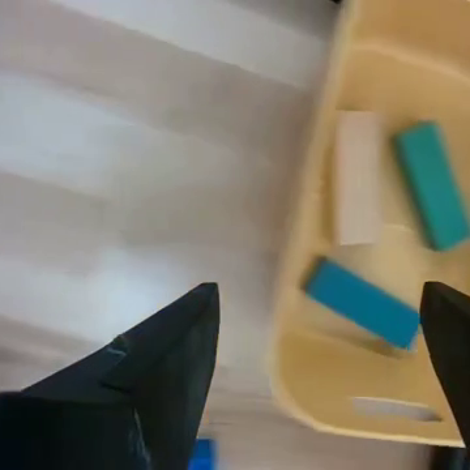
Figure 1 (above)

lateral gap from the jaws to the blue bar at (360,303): right: 2.8 cm
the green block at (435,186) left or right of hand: right
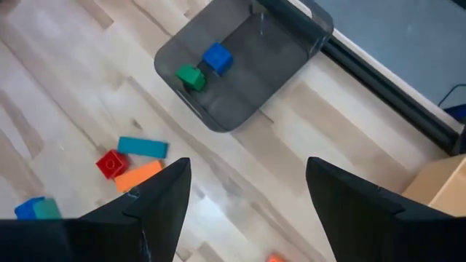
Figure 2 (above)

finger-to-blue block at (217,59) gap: 26.8 cm
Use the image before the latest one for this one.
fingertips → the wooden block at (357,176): 13.6 cm
